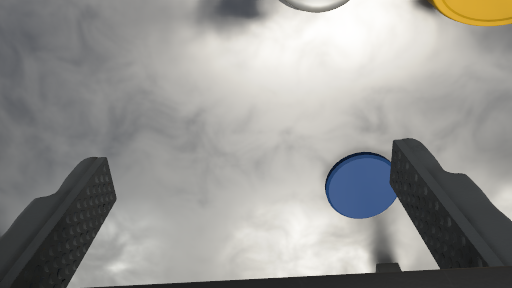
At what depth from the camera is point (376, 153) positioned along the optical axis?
487 millimetres

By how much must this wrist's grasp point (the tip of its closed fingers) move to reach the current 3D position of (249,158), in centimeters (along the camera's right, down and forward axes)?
(-0.6, 0.7, 32.7)

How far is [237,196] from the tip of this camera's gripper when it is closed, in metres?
0.353

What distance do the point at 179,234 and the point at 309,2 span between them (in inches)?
13.22

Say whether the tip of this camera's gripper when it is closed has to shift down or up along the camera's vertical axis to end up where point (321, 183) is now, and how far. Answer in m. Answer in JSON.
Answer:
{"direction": "down", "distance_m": 0.038}

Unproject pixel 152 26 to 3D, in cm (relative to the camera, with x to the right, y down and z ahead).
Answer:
(-10.8, -12.3, 42.7)

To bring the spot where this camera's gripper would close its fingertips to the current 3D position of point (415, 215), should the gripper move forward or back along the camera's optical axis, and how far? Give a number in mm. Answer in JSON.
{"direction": "back", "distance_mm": 26}

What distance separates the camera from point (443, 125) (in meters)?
0.473

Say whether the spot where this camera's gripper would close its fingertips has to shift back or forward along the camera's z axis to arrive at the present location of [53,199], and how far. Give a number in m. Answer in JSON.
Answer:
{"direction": "back", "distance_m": 0.033}

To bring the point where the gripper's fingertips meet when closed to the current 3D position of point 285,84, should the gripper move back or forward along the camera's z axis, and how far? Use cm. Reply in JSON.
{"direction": "forward", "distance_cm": 28.9}

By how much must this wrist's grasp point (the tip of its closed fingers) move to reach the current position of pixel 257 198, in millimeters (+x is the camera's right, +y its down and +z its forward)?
(4, 58, 350)

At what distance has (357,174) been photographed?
19.16 inches

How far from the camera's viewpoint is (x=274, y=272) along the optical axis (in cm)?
56.2

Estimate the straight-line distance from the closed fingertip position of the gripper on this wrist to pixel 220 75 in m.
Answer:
0.300

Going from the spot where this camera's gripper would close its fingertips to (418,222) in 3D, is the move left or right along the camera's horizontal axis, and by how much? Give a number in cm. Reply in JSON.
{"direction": "right", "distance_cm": 5.5}

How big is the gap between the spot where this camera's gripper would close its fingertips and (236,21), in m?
0.296

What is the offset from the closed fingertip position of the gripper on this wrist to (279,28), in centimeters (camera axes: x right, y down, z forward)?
(2.7, -13.1, 26.4)

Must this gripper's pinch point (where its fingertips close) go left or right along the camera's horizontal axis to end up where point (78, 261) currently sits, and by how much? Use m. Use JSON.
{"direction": "left", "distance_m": 0.055}

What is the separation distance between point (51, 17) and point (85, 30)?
0.116 ft

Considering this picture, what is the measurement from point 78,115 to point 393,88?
35.7 cm
